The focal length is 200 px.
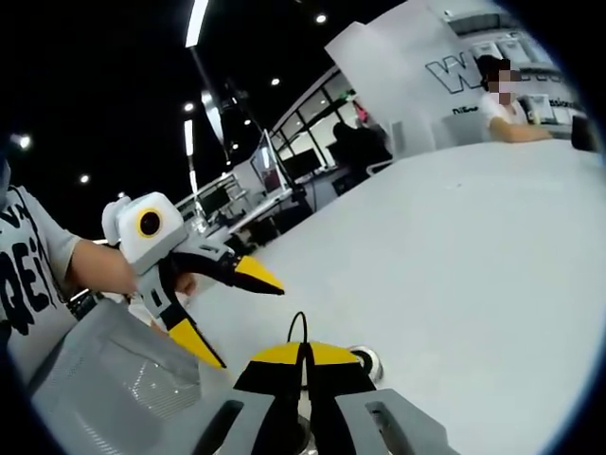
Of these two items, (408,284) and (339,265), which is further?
(339,265)

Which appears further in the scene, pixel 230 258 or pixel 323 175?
pixel 323 175

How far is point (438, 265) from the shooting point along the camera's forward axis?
7.78 inches

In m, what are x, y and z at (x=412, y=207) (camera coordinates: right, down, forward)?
(0.226, -0.074, 0.373)

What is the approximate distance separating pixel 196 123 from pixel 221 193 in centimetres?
130.9

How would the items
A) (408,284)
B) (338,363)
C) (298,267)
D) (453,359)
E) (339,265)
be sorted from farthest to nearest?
(298,267) > (339,265) > (408,284) > (453,359) > (338,363)

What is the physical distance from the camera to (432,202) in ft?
1.13

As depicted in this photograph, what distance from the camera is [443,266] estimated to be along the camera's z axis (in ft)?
0.63

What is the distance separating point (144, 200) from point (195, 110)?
2944mm

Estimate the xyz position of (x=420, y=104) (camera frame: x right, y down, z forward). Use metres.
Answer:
(1.257, -1.486, 1.513)

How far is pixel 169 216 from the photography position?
170 mm

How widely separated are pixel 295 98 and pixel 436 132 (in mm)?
2484

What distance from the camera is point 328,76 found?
2.37 meters

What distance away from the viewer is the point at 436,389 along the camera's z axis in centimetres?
8.9

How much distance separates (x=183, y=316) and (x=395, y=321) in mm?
192

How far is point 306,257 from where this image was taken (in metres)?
0.41

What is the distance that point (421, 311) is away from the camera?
16.0cm

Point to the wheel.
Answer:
[365,360]
